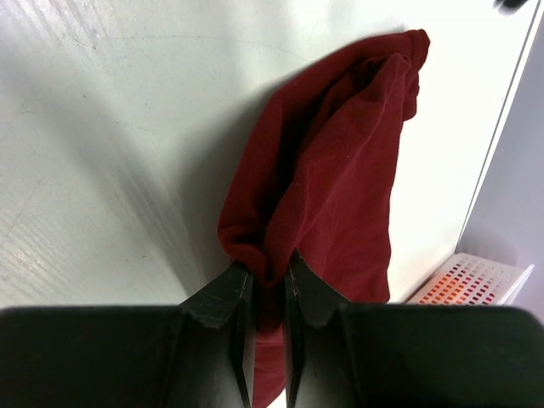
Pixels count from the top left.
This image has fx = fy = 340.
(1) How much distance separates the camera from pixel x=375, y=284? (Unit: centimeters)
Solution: ~34 cm
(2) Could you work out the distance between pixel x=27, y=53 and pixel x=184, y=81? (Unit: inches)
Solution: ~2 in
